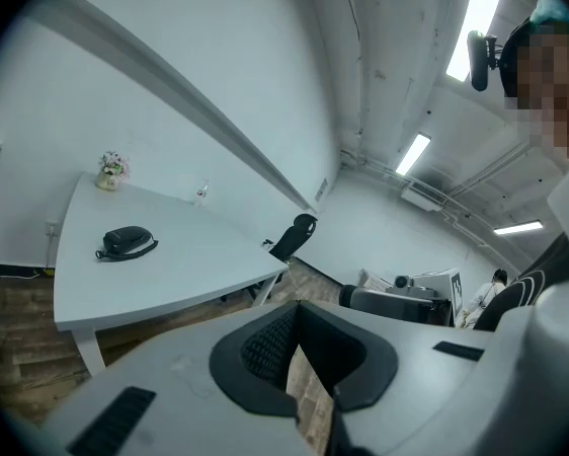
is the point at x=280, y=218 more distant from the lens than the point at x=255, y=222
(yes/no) Yes
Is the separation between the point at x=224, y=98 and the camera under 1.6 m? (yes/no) Yes
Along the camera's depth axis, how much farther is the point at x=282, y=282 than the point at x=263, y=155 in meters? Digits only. 0.92
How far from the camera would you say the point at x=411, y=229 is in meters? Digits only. 3.17
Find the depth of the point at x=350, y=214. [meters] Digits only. 3.76
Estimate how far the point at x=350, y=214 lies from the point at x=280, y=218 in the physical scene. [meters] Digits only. 2.06
